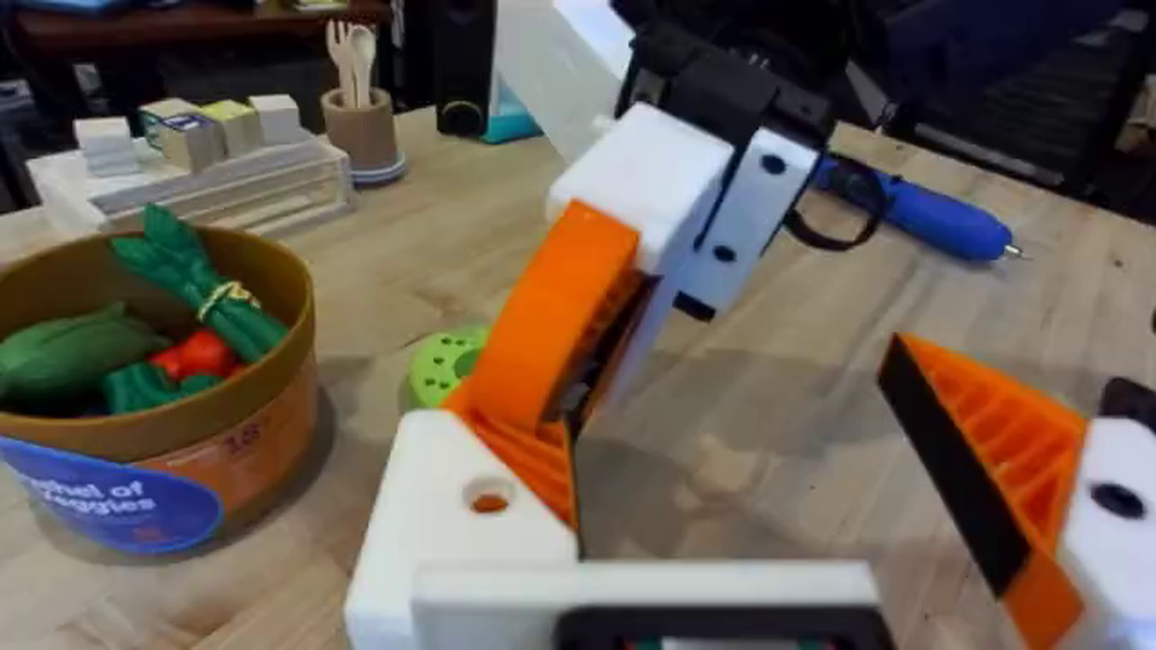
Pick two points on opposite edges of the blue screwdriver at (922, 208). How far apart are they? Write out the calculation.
Real size ≈ 4.1 cm
Edges: (912, 234), (930, 192)
Size in the image = √((930 − 912)² + (234 − 192)²) = 46 px
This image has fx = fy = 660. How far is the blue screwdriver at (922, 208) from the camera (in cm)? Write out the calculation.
Depth = focal length × real size / size in the image = 660 × 4.1 / 46 = 58.8 cm
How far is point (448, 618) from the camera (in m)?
0.085
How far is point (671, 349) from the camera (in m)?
0.459
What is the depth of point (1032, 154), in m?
1.436
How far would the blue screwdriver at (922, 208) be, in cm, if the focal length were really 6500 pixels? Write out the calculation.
Depth = focal length × real size / size in the image = 6500 × 4.1 / 46 = 579.3 cm
